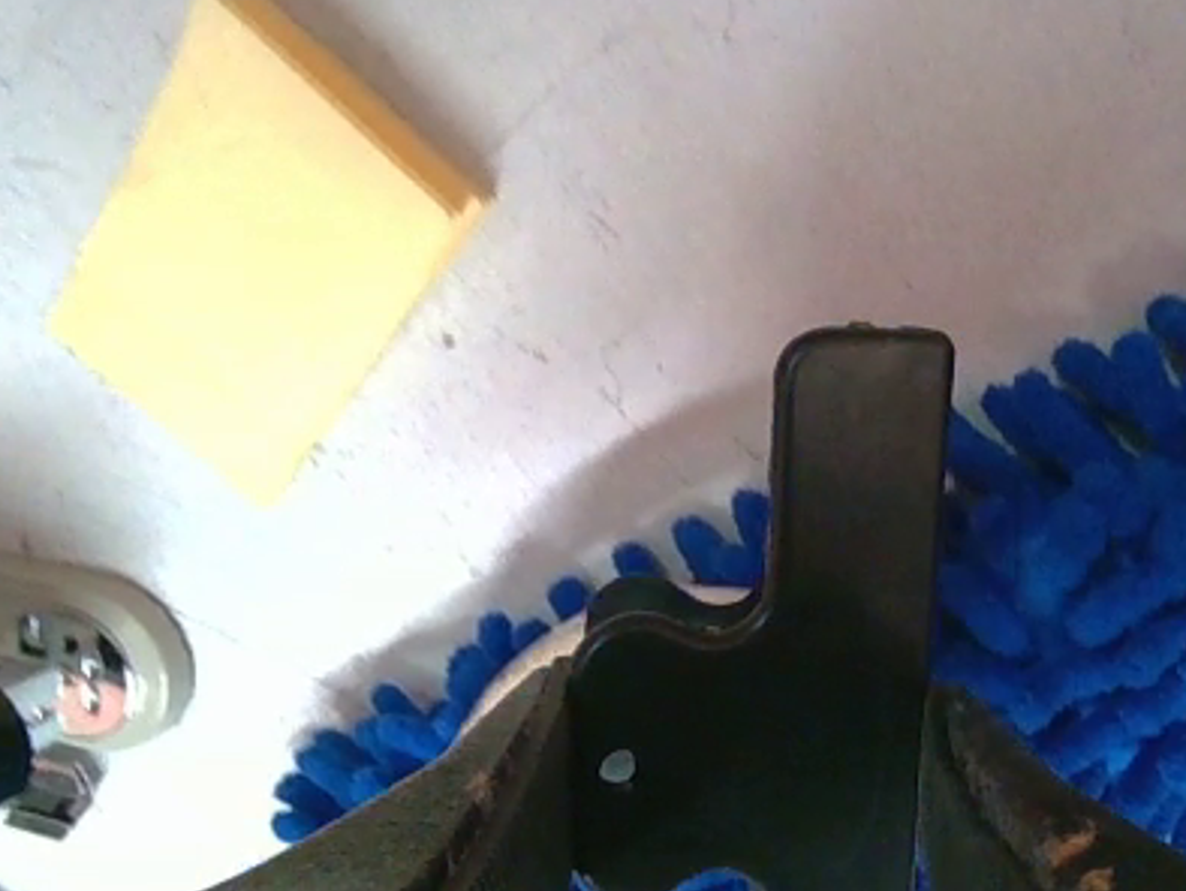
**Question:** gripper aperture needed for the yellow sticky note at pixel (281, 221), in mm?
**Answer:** I'd put it at 51mm.

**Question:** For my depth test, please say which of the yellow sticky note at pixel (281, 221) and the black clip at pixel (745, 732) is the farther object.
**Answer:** The yellow sticky note, it's more distant.

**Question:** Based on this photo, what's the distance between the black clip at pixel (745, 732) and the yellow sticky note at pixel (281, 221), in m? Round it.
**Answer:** About 0.12m, straight-line.

